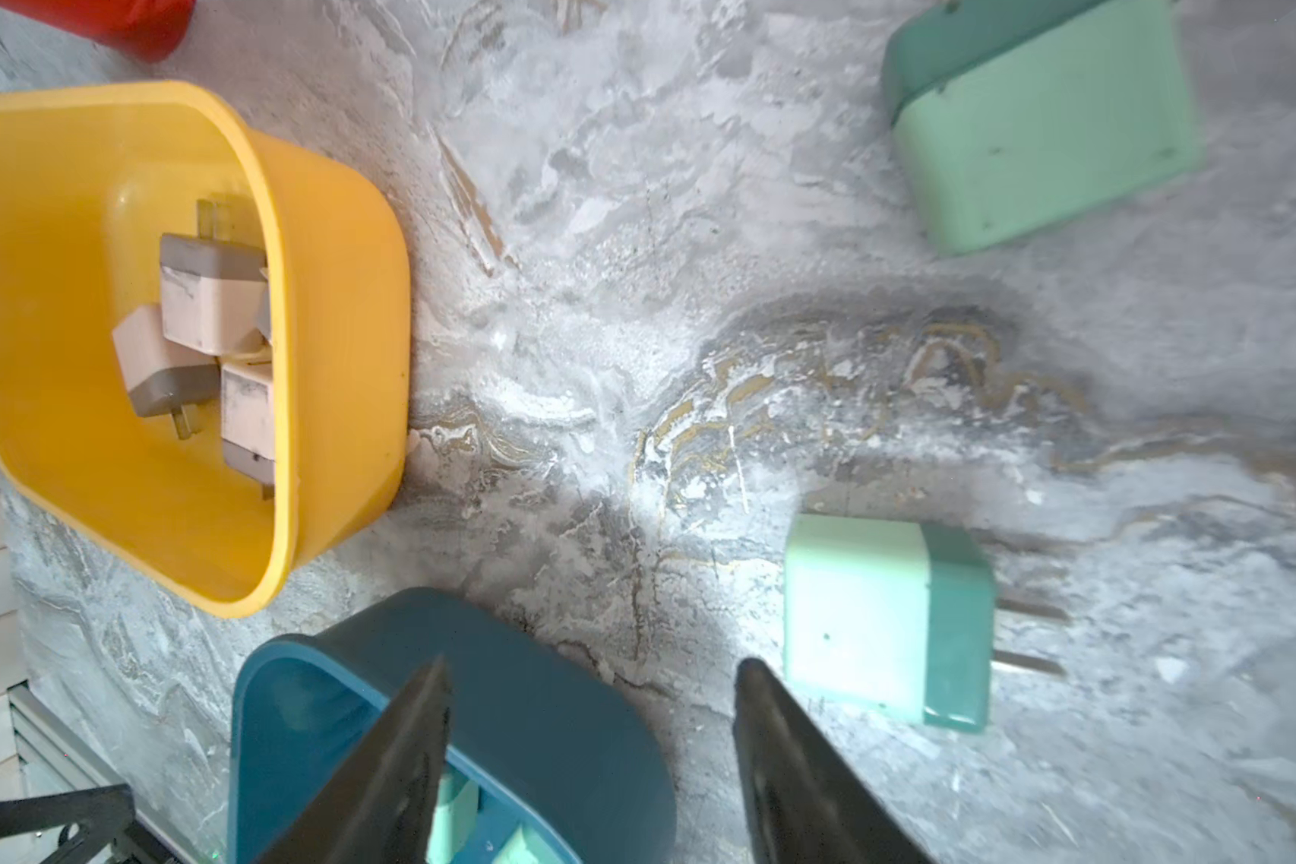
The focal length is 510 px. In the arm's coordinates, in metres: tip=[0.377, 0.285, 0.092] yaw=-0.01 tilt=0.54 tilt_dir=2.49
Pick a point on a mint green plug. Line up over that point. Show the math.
Mint green plug: pixel (889, 587)
Spot straight below the gripper: (708, 535)
Error right in the image ≈ 0.050 m
Error up in the image ≈ 0.006 m (as if seen from straight overhead; perspective puts the point's pixel below the landing spot)
Image right, in the arm's axes = (cos(yaw), sin(yaw)) = (cos(-0.01), sin(-0.01)) = (1.000, -0.010)
Image up, in the arm's axes = (-sin(yaw), cos(yaw)) = (0.010, 1.000)
Move = error right · image right + error up · image up = 0.050 · (1.000, -0.010) + 0.006 · (0.010, 1.000) = (0.050, 0.005) m
Target = tip + move = (0.377, 0.285) + (0.050, 0.005) = (0.427, 0.290) m
Length of the move = √(0.050² + 0.005²) = 0.050 m
Lined up to begin with (within 0.02 m)? 0.050 ≥ 0.02, so no
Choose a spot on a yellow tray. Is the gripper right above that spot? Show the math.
Yellow tray: pixel (79, 172)
Spot straight below the gripper: (708, 535)
Error right in the image ≈ -0.304 m
Error up in the image ≈ 0.129 m
Image right, in the arm's axes = (cos(yaw), sin(yaw)) = (cos(-0.01), sin(-0.01)) = (1.000, -0.010)
Image up, in the arm's axes = (-sin(yaw), cos(yaw)) = (0.010, 1.000)
Move = error right · image right + error up · image up = -0.304 · (1.000, -0.010) + 0.129 · (0.010, 1.000) = (-0.303, 0.132) m
Target = tip + move = (0.377, 0.285) + (-0.303, 0.132) = (0.074, 0.417) m
Length of the move = √((-0.303)² + 0.132²) = 0.331 m
Lined up (within 0.02 m)? 0.331 ≥ 0.02, so no
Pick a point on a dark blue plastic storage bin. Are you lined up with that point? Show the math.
Dark blue plastic storage bin: pixel (560, 754)
Spot straight below the gripper: (708, 535)
Error right in the image ≈ -0.031 m
Error up in the image ≈ -0.054 m
Image right, in the arm's axes = (cos(yaw), sin(yaw)) = (cos(-0.01), sin(-0.01)) = (1.000, -0.010)
Image up, in the arm's axes = (-sin(yaw), cos(yaw)) = (0.010, 1.000)
Move = error right · image right + error up · image up = -0.031 · (1.000, -0.010) + (-0.054) · (0.010, 1.000) = (-0.032, -0.054) m
Target = tip + move = (0.377, 0.285) + (-0.032, -0.054) = (0.345, 0.231) m
Length of the move = √((-0.032)² + (-0.054)²) = 0.063 m
Lined up (within 0.02 m)? 0.063 ≥ 0.02, so no
